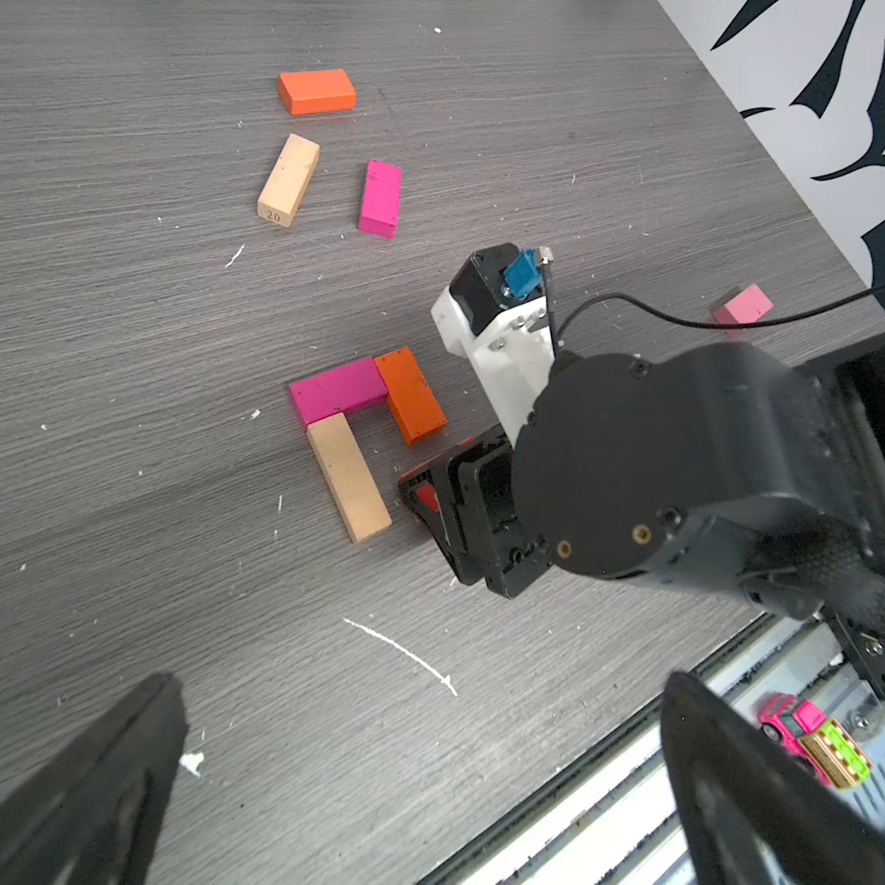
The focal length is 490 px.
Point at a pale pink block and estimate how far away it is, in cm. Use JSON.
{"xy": [743, 307], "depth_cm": 47.9}
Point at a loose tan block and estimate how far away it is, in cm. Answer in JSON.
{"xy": [287, 179], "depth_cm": 37.6}
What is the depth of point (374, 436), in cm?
33.6
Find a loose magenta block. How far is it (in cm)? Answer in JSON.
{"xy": [380, 198], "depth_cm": 39.6}
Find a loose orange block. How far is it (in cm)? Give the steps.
Location: (316, 91)
Endpoints: (280, 94), (355, 90)
Size in the image = √((355 - 280)² + (94 - 90)²) = 75 px
Actual size ≈ 6.5 cm
Distance = focal length · actual size / size in the image = 490 · 6.5 / 75 = 42.5 cm
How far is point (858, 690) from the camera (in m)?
0.364
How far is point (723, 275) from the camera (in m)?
0.507
